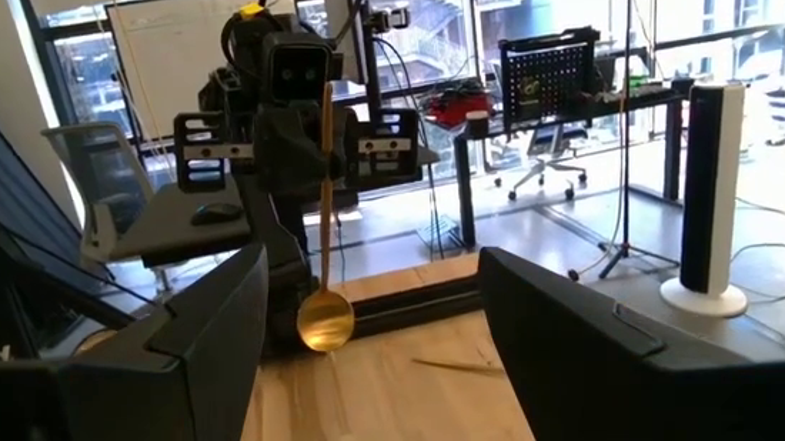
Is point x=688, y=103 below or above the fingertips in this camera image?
Point x=688, y=103 appears above the fingertips in the camera image.
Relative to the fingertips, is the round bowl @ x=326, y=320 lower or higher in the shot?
The round bowl @ x=326, y=320 is lower in the shot.
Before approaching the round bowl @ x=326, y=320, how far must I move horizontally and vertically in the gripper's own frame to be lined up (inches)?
The alignment correction needed for the round bowl @ x=326, y=320 in the tool frame is 0.8 in left and 5.4 in down.
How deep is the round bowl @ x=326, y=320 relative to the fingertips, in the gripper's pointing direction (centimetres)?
About 16.1 cm, forward only.
